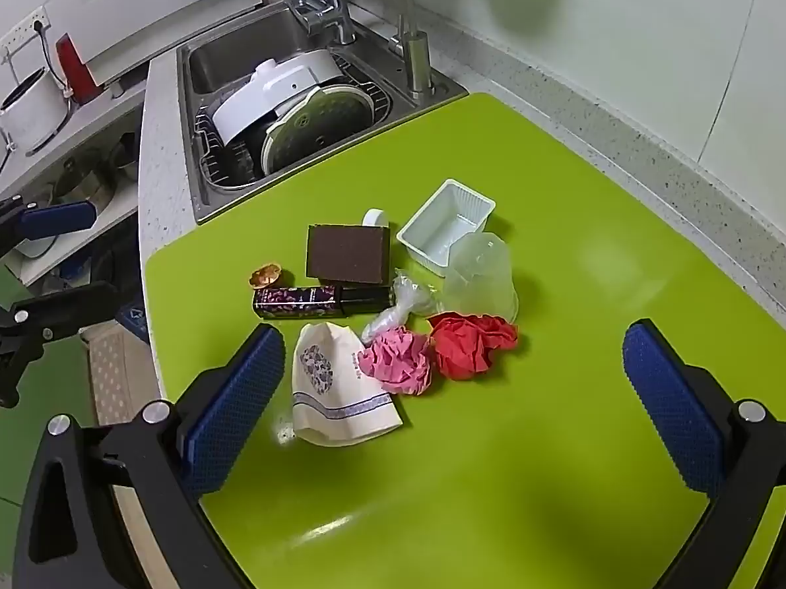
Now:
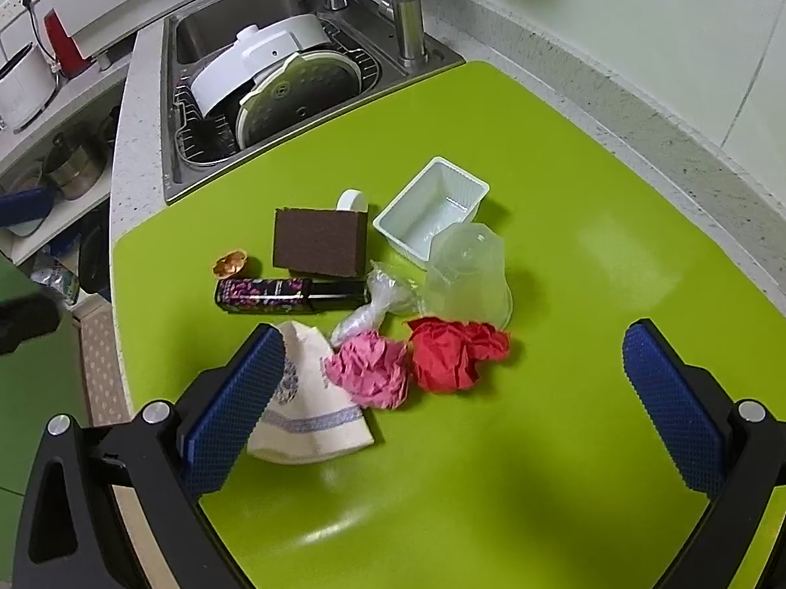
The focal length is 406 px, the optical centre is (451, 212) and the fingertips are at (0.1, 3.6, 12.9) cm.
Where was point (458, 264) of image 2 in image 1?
[473, 266]
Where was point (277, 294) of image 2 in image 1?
[312, 300]
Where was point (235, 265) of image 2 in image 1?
[269, 277]
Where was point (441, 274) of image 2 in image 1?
[459, 274]
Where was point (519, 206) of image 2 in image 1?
[522, 222]
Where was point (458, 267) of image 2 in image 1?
[473, 269]
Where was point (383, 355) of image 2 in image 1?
[410, 345]
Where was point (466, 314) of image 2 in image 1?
[480, 310]
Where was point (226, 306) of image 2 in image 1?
[262, 312]
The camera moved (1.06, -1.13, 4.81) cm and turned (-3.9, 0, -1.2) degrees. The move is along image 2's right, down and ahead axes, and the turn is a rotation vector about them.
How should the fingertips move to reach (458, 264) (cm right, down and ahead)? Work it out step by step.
Match in image 1: (473, 266)
Lens distortion: small
With the camera's turn undone = (473, 266) rotated by (3.9, 0, 1.2) degrees = (472, 239)
Disparity in y = 239 - 264 = -25 px
Pixels from centre = 239 - 212 = 27 px
Depth = (focal length * move down - pixels from centre * move ahead) / disparity = (406 * (-1.13) - 27 * 4.81) / (-25) = (-458.78 - 129.87) / (-25) = -588.65 / (-25) = 23.5 cm
Right of the camera = (x - centre x) * depth / focal length = (458 - 451) * 23.5 / 406 = 0.4 cm
Down from the camera = (y - centre y) * depth / focal length = (264 - 212) * 23.5 / 406 = 3.0 cm
From the fingertips = (right, down, depth) - fingertips = (0.4, 3.0, 23.5) - (0.1, 3.6, 12.9) = (0.3, -0.6, 10.6) cm
Between the fingers? no
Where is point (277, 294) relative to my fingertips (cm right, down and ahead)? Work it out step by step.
Match in image 1: (312, 300)
Lens distortion: too large to triangulate
Depth ~ 27.8 cm
Right of the camera ~ -13.0 cm
Down from the camera ~ 6.1 cm
From the fingertips = (right, down, depth) - fingertips = (-13.0, 6.1, 27.8) - (0.1, 3.6, 12.9) = (-13.1, 2.5, 14.9) cm
Between the fingers? no
